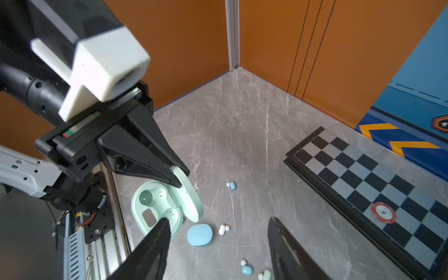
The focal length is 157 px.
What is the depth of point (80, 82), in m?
0.088
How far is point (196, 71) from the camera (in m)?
0.771
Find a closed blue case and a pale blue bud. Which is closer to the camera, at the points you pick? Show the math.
Closed blue case: at (200, 234), depth ≈ 36.2 cm
Pale blue bud: at (232, 186), depth ≈ 43.6 cm
Depths: 36.2 < 43.6
Closer to the camera: closed blue case
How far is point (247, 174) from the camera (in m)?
0.463
